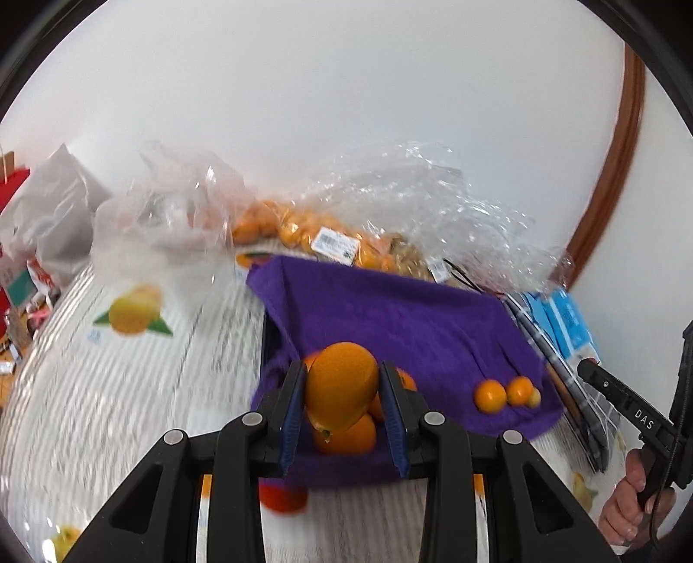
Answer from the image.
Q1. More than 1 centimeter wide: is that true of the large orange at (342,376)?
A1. Yes

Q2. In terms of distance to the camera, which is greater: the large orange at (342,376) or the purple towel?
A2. I think the purple towel.

